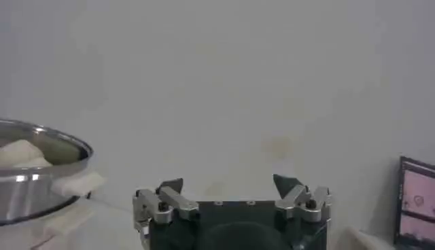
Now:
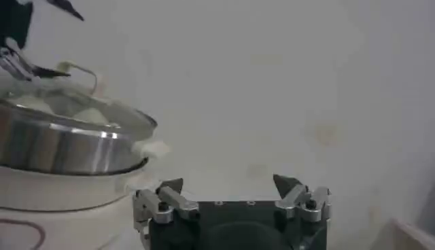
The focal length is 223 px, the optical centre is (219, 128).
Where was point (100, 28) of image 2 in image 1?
[43, 49]
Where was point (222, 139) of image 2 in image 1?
[179, 158]
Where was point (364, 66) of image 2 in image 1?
[312, 81]
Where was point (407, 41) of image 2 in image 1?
[348, 56]
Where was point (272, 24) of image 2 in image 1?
[223, 42]
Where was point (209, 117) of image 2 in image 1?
[164, 137]
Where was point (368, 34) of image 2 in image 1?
[313, 50]
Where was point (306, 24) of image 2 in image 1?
[255, 41]
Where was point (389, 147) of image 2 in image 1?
[341, 157]
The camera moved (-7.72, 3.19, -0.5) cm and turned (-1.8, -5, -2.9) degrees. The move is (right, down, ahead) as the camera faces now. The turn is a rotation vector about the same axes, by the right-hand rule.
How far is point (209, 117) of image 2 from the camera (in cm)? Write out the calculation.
In image 1: (164, 137)
Lens distortion: small
Corrected for the turn = (164, 137) rotated by (1.8, 5, 2.9) degrees = (184, 128)
Shift in x = 184 - 209 = -25 px
Pixels from centre = 184 - 219 = -35 px
Depth = (focal length × move right - pixels from centre × move ahead) / shift = (223 × (-7.72) - (-35) × (-0.5)) / (-25) = (-1721.56 - 17.5) / (-25) = -1739.06 / (-25) = 69.6 cm
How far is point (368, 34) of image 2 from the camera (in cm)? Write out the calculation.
In image 1: (313, 50)
Lens distortion: small
Corrected for the turn = (313, 50) rotated by (1.8, 5, 2.9) degrees = (342, 44)
Shift in x = 342 - 368 = -26 px
Pixels from centre = 342 - 219 = 123 px
Depth = (focal length × move right - pixels from centre × move ahead) / shift = (223 × (-7.72) - 123 × (-0.5)) / (-26) = (-1721.56 - (-61.5)) / (-26) = -1660.06 / (-26) = 63.8 cm
